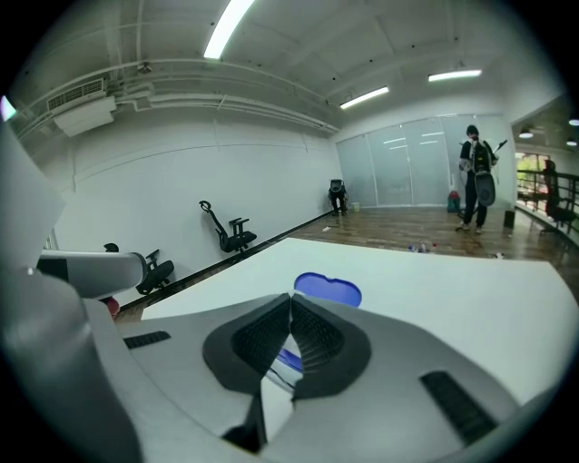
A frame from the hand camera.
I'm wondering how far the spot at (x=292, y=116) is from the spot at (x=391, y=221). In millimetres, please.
3114mm
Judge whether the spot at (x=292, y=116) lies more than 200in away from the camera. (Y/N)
N
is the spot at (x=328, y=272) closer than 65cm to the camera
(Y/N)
Y
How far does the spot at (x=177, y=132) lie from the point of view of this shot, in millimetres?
I'd estimate 1577mm.
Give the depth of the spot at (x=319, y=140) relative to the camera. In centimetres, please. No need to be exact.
Roughly 377cm.
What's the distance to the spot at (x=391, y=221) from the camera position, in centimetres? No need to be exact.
Approximately 235cm.
